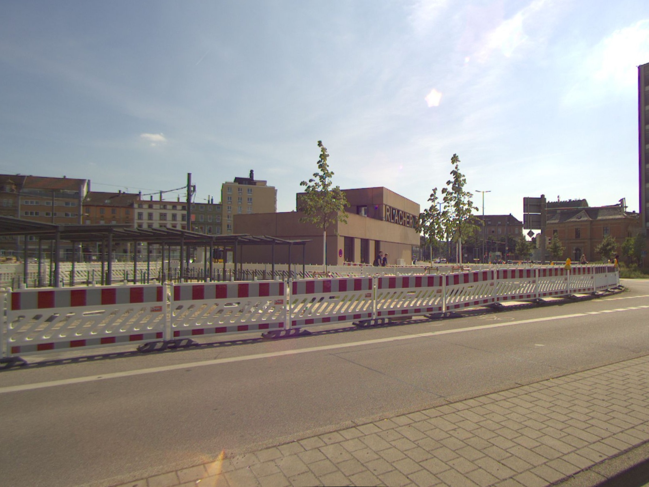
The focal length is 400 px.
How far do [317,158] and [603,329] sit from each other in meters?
11.1

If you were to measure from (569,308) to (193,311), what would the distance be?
10.2 meters

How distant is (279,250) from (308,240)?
2485 millimetres

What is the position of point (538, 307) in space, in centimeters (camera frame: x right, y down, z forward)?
(606, 172, 1091)

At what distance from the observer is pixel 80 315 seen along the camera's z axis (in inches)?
458

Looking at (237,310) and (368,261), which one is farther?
(368,261)

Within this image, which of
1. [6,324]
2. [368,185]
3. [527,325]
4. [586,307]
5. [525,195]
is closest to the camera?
[527,325]

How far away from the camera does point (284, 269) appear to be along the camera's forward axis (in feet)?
82.5

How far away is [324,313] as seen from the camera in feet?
28.0

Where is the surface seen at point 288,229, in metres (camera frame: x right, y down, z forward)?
(-2.59, -1.00, 29.08)

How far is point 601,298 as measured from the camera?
1285 centimetres

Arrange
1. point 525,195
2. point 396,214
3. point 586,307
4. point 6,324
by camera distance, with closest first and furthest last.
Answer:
point 6,324 → point 586,307 → point 525,195 → point 396,214

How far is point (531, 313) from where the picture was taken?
31.5 ft

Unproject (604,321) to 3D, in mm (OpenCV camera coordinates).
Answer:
(6070, 1612, 8275)

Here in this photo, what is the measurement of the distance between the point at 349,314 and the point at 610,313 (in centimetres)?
662

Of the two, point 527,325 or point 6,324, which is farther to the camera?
point 6,324

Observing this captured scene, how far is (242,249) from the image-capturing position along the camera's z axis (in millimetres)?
31041

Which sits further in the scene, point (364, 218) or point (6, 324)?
point (364, 218)

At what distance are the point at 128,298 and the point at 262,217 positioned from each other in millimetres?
23610

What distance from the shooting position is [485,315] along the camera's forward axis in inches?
376

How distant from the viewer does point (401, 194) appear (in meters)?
41.1

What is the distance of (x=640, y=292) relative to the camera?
47.8ft

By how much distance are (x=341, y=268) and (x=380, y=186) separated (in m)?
13.6
